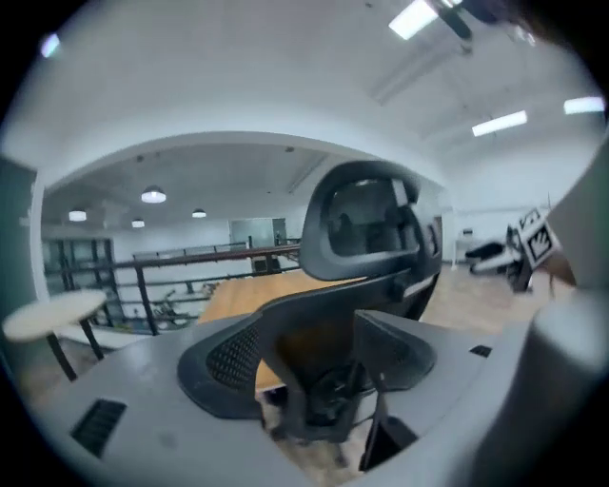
**nearer the camera? point (215, 122) or point (274, 115)
1. point (274, 115) 2. point (215, 122)**
2. point (215, 122)

**Under 300 centimetres from the camera, point (309, 133)?
1. No 2. Yes**
2. Yes

**Less than 600 centimetres from the camera: is that where point (315, 165) is?
1. Yes 2. No**
1. Yes

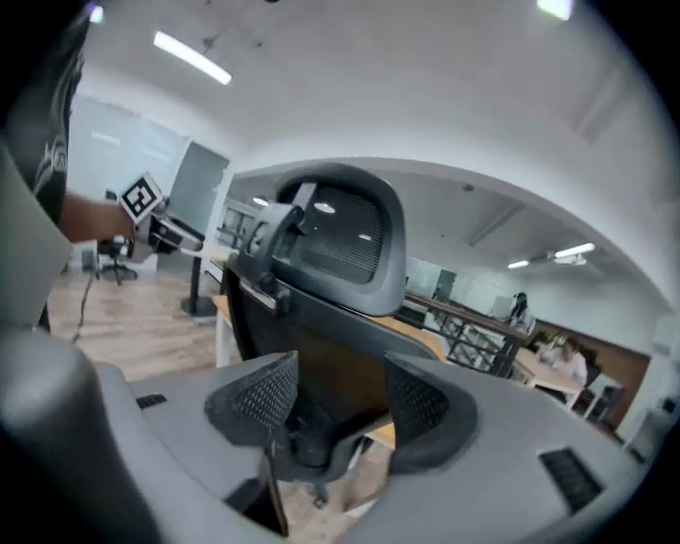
**nearer the camera? point (421, 231) or point (462, 180)
1. point (421, 231) 2. point (462, 180)**
2. point (462, 180)

**Under 100 centimetres from the camera, point (347, 124)?
1. Yes 2. No**
2. No

**Less than 840 centimetres from the camera: is that where point (429, 253) is?
1. No 2. Yes**
2. Yes

